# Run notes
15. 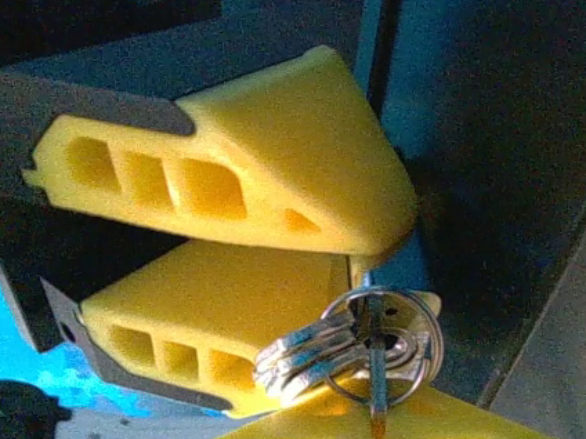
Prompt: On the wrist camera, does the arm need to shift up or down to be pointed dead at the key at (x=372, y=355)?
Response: up

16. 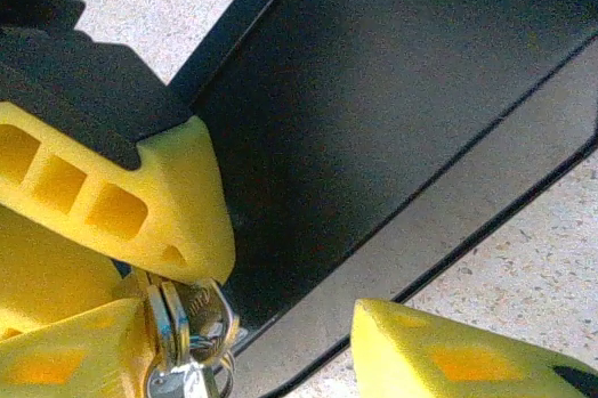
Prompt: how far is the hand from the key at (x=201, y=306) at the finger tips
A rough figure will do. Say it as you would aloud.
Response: thirteen millimetres

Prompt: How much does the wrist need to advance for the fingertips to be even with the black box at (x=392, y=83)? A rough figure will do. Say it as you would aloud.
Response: thirty-nine millimetres

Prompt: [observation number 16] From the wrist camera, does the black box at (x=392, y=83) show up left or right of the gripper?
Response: right

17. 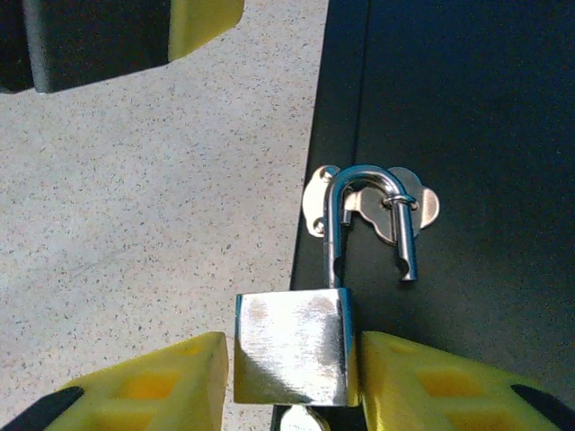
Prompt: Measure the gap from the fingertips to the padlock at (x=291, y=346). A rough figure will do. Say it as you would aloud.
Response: seven millimetres

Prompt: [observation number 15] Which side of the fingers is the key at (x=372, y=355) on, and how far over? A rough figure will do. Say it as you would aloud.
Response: left: one millimetre

